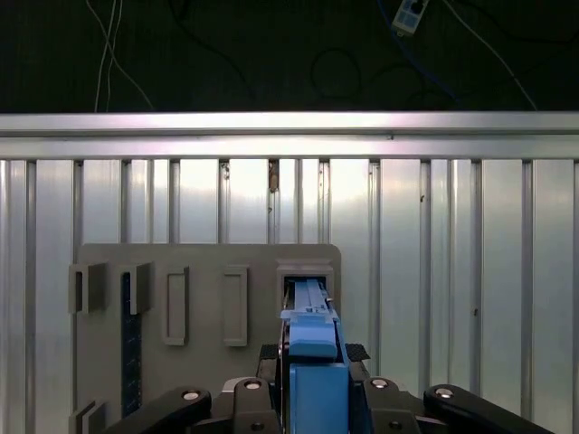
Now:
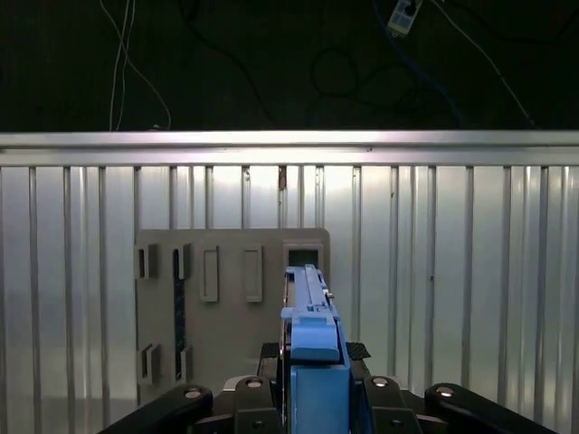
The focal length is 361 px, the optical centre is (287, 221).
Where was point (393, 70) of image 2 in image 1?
[399, 72]
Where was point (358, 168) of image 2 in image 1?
[376, 163]
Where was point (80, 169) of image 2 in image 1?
[3, 164]
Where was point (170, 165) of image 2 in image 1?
[122, 159]
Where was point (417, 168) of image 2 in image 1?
[456, 163]
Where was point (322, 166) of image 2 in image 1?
[327, 160]
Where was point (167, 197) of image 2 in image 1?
[119, 202]
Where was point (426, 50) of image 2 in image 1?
[434, 50]
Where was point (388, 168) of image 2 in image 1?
[416, 163]
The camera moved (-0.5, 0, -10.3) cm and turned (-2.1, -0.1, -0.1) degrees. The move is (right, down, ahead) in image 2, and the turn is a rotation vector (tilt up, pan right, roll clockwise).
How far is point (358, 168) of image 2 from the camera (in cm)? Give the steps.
Same point in image 1: (376, 163)
Lens distortion: small
Without the rotation = (376, 163) rotated by (2.1, 0.1, 0.1) degrees = (377, 149)
Disparity in x = 377 - 358 = 19 px
Pixels from centre = 377 - 287 = 90 px
Depth = (focal length * move right - pixels from centre * move ahead) / disparity = (361 * (-0.5) - 90 * (-10.3)) / 19 = (-180.5 - (-927)) / 19 = 746.5 / 19 = 39.3 cm
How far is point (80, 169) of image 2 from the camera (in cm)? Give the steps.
Same point in image 1: (3, 164)
Lens distortion: small
Without the rotation = (3, 164) rotated by (2.1, 0.1, 0.1) degrees = (2, 150)
Disparity in x = 2 - 80 = -78 px
Pixels from centre = 2 - 287 = -285 px
Depth = (focal length * move right - pixels from centre * move ahead) / disparity = (361 * (-0.5) - (-285) * (-10.3)) / (-78) = (-180.5 - 2935.5) / (-78) = -3116 / (-78) = 39.9 cm
